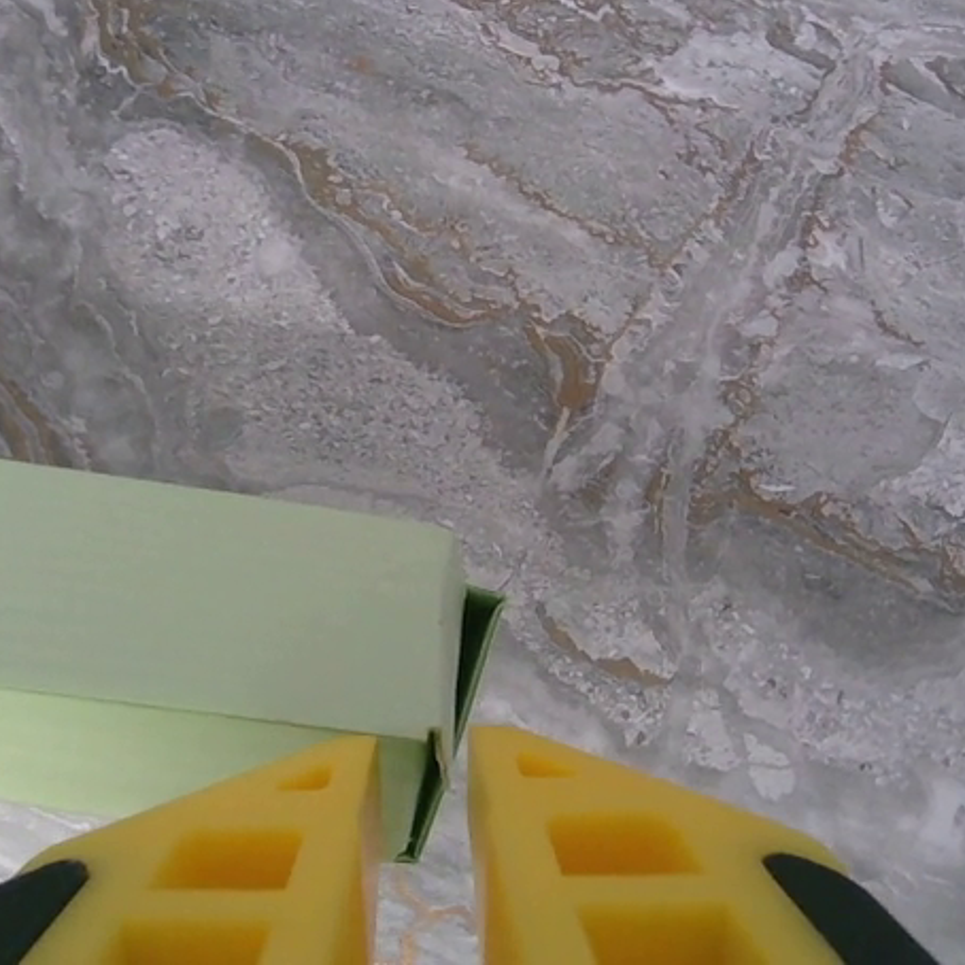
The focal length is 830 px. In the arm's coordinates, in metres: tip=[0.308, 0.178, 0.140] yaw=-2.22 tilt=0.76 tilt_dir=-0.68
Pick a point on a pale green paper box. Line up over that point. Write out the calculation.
Pale green paper box: pixel (64, 640)
Spot straight below the gripper: (424, 770)
Gap right in the image: about -0.043 m
Gap up in the image: about 0.015 m
Image right, in the arm's axes = (cos(yaw), sin(yaw)) = (cos(-2.22), sin(-2.22)) = (-0.605, -0.797)
Image up, in the arm's axes = (-sin(yaw), cos(yaw)) = (0.797, -0.605)
Move = gap right * image right + gap up * image up = -0.043 * (-0.605, -0.797) + 0.015 * (0.797, -0.605) = (0.038, 0.025) m
Goal = tip + move = (0.308, 0.178) + (0.038, 0.025) = (0.346, 0.203) m
Distance to move = sqrt(0.038^2 + 0.025^2) = 0.045 m
Already lined up (within 0.02 m)? 0.045 >= 0.02, so no
